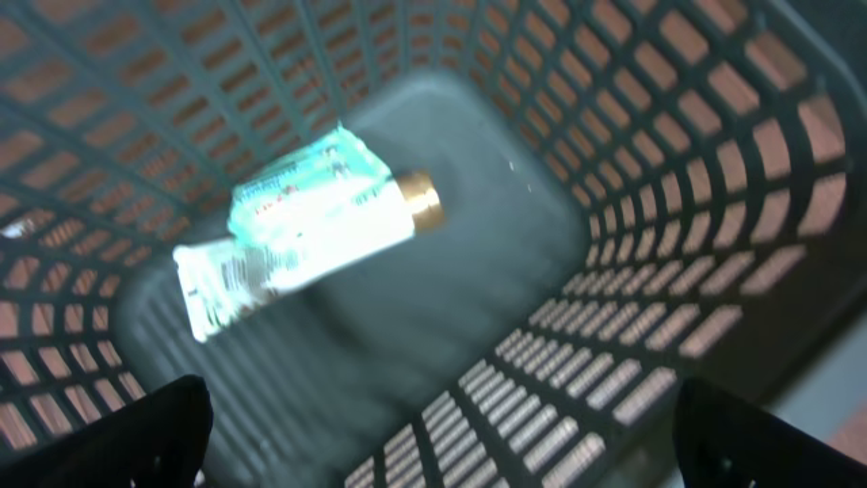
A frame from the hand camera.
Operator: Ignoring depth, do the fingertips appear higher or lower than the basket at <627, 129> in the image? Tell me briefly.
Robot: The fingertips are lower in the image.
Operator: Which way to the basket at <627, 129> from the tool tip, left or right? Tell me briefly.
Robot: right
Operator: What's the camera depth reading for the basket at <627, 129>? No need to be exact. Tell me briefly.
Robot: 0.28 m from the camera.
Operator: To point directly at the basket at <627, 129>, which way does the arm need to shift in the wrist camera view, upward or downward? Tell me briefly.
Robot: Up, in the camera frame.
